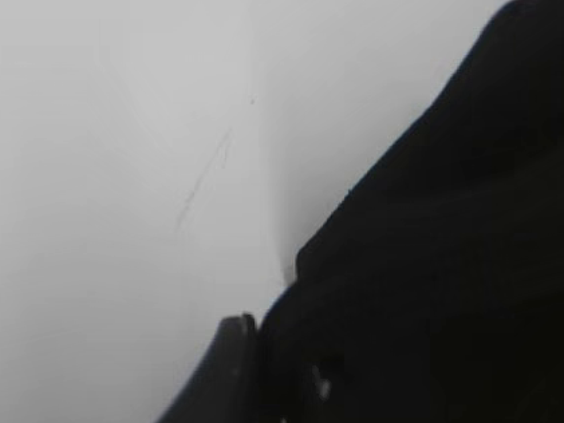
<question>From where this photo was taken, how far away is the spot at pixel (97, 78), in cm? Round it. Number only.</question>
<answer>33</answer>
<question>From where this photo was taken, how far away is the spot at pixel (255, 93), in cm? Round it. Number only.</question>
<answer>34</answer>
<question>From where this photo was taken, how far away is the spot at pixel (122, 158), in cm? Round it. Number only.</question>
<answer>31</answer>
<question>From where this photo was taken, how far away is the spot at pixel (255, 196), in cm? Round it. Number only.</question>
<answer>31</answer>
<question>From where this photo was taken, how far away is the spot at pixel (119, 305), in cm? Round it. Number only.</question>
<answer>27</answer>
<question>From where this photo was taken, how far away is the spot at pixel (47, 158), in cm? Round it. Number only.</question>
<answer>30</answer>
